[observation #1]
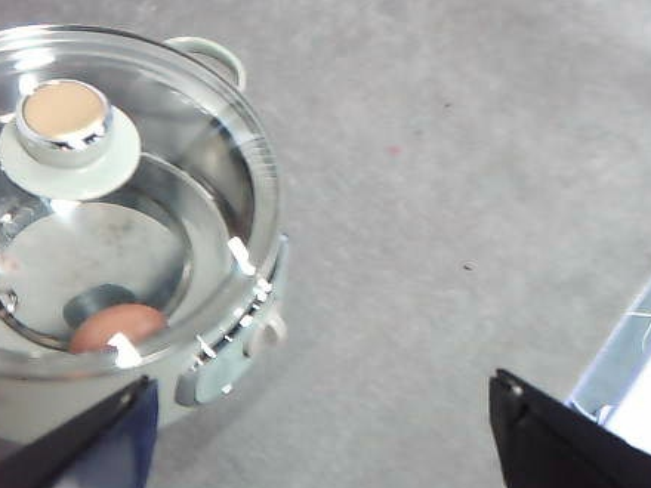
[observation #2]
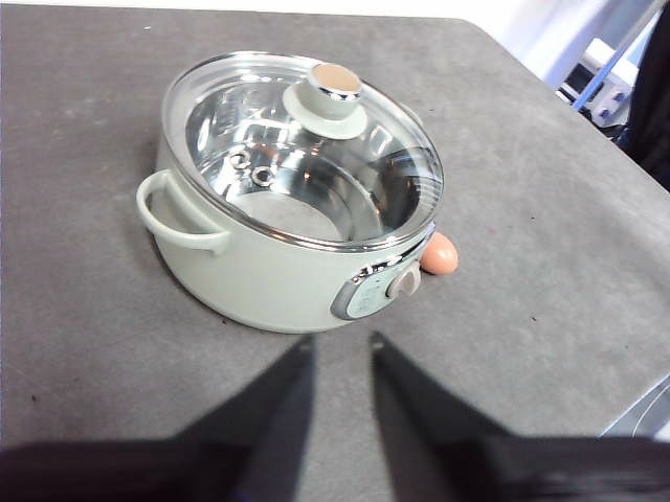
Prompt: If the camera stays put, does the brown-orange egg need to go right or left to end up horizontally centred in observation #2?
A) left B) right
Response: A

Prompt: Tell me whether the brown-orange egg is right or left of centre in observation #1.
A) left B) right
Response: A

